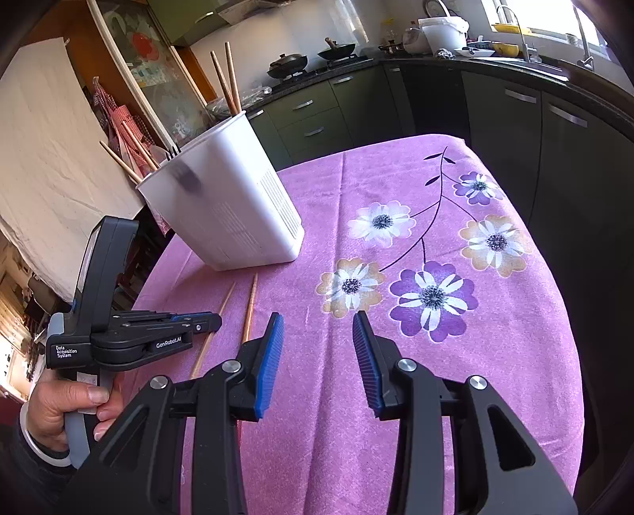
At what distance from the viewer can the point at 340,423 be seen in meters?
0.140

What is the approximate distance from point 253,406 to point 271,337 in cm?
4.0

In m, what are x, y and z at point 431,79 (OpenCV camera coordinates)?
(0.545, -0.853, 0.809)

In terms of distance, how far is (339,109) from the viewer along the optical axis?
1.457 metres

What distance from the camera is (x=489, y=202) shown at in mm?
208

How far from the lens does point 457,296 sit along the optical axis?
167 millimetres

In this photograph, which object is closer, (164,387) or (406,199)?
(164,387)

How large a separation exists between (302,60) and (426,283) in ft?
6.129

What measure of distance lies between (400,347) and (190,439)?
8.05 inches

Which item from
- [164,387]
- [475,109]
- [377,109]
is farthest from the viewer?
[377,109]

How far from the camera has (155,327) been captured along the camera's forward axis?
144 millimetres

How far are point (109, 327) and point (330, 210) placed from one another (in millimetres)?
268

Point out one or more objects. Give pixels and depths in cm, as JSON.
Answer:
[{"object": "holder", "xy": [230, 214], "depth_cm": 21.9}]

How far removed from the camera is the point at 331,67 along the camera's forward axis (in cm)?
135.7

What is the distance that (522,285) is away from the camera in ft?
0.469

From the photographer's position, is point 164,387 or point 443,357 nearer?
point 164,387

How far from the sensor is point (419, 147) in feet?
1.092

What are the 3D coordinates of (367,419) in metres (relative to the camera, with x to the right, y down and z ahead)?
(0.035, 0.105, 0.135)
